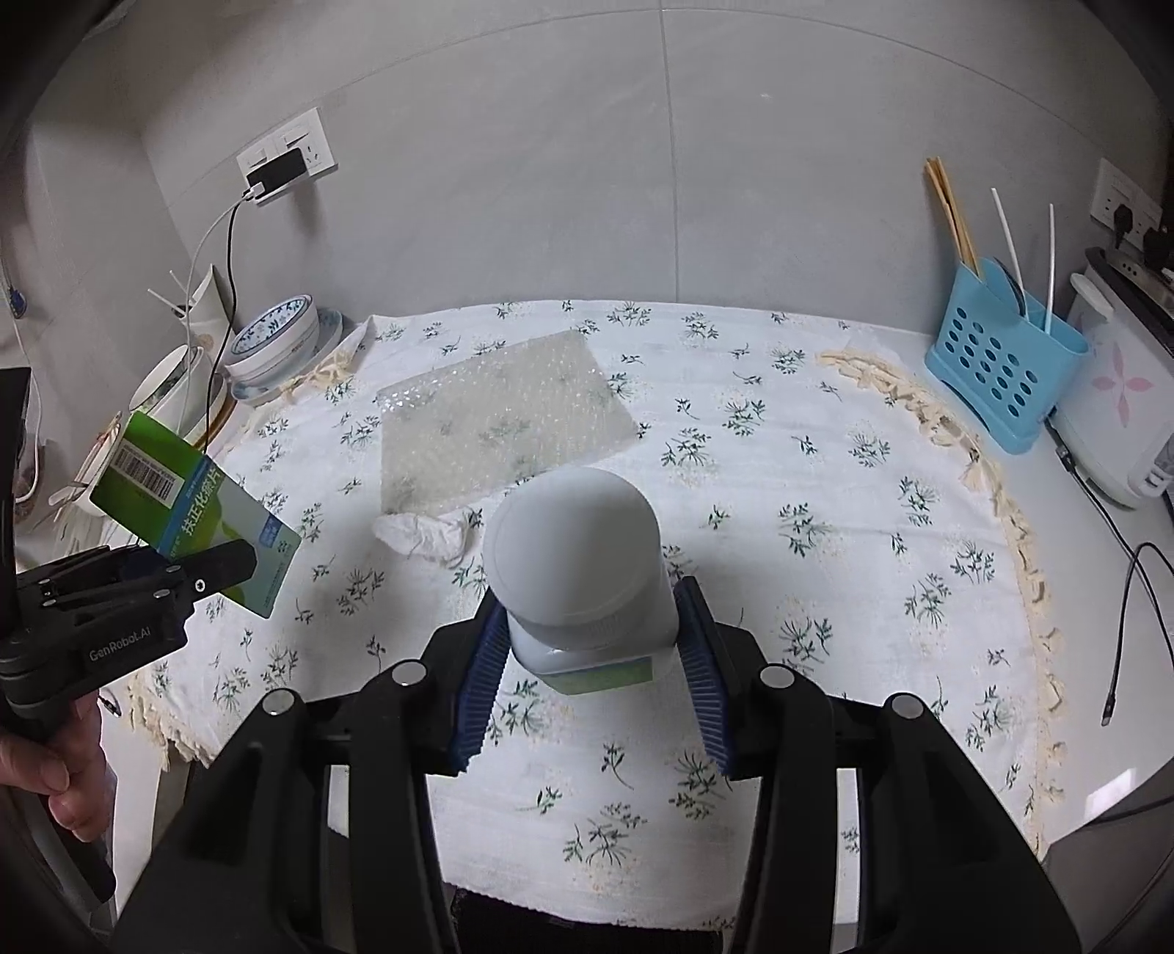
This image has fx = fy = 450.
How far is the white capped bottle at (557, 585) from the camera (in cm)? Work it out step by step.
True span: about 3.2 cm
Edges: (498, 600), (664, 559)
Apparent span = sqrt((664 - 498)^2 + (600 - 559)^2) = 171 px
Depth = focal length * true span / apparent span = 450 * 3.2 / 171 = 8.4 cm
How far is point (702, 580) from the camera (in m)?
0.28
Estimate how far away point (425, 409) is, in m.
0.42
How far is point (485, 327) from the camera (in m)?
0.50
